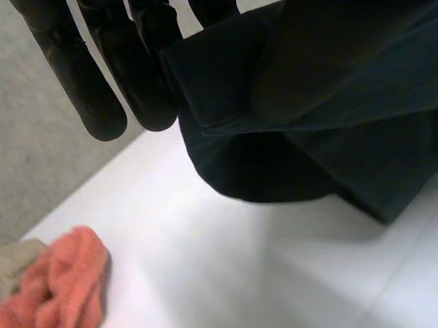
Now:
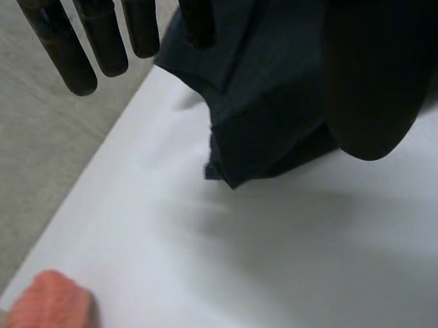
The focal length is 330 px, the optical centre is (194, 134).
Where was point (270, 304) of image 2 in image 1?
[223, 298]
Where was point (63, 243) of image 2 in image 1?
[93, 205]
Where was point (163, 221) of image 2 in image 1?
[174, 219]
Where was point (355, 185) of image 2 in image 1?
[302, 244]
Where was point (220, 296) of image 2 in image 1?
[195, 283]
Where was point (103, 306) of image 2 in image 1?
[115, 263]
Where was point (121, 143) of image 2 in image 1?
[160, 140]
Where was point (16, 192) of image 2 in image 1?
[67, 152]
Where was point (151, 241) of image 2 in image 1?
[161, 230]
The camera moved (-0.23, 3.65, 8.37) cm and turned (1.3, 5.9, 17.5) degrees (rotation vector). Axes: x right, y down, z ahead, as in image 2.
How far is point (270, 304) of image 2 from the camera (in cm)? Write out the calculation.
In image 1: (223, 298)
Lens distortion: small
Corrected for the turn = (223, 298) rotated by (-1.3, -5.9, -17.5) degrees = (239, 294)
Parallax in x = 239 - 270 = -31 px
Pixels from centre = 239 - 194 = 45 px
Depth = (focal length × move right - pixels from centre × move ahead) / parallax = (330 × (-0.23) - 45 × 8.37) / (-31) = (-75.9 - 376.65) / (-31) = -452.55 / (-31) = 14.6 cm
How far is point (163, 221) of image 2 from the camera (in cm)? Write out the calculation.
In image 1: (174, 219)
Lens distortion: small
Corrected for the turn = (174, 219) rotated by (-1.3, -5.9, -17.5) degrees = (168, 235)
Parallax in y = 235 - 221 = 14 px
Pixels from centre = 235 - 134 = 101 px
Depth = (focal length × move down - pixels from centre × move ahead) / parallax = (330 × 3.65 - 101 × 8.37) / 14 = (1204.5 - 845.37) / 14 = 359.13 / 14 = 25.7 cm
